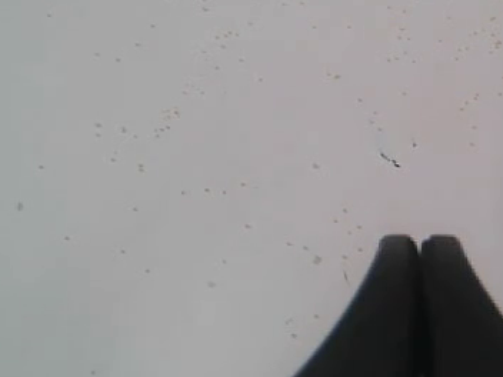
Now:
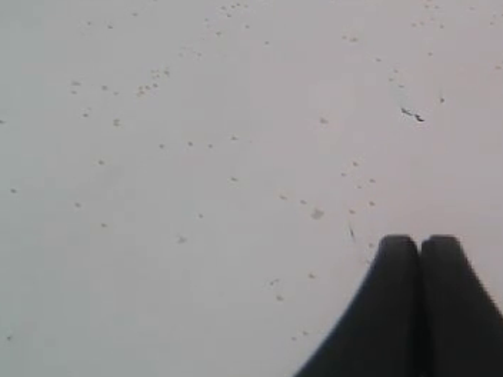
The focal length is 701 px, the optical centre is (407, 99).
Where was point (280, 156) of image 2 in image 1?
[282, 203]
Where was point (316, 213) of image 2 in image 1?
[316, 259]
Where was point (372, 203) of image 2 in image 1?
[359, 249]
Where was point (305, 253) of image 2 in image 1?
[309, 296]
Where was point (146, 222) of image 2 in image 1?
[180, 267]
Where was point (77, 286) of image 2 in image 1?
[135, 327]
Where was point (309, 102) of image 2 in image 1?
[302, 146]
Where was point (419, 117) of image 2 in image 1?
[396, 163]
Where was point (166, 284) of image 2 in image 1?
[204, 325]
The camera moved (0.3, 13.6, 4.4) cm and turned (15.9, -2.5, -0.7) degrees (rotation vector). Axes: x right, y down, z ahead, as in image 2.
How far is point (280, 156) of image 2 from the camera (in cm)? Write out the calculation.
Same point in image 1: (282, 203)
Lens distortion: small
With the camera's turn undone = (282, 203) rotated by (-15.9, 2.5, 0.7) degrees = (302, 413)
Disparity in y = 413 - 156 = 257 px
Pixels from centre = 413 - 99 = 314 px
Depth = (focal length * move down - pixels from centre * move ahead) / disparity = (701 * 13.6 - 314 * 4.4) / 257 = (9533.6 - 1381.6) / 257 = 8152 / 257 = 31.7 cm
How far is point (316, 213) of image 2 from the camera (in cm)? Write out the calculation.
Same point in image 1: (316, 259)
Lens distortion: small
With the camera's turn undone = (316, 259) rotated by (-15.9, 2.5, 0.7) degrees = (335, 481)
Disparity in y = 481 - 213 = 268 px
Pixels from centre = 481 - 99 = 382 px
Depth = (focal length * move down - pixels from centre * move ahead) / disparity = (701 * 13.6 - 382 * 4.4) / 268 = (9533.6 - 1680.8) / 268 = 7852.8 / 268 = 29.3 cm
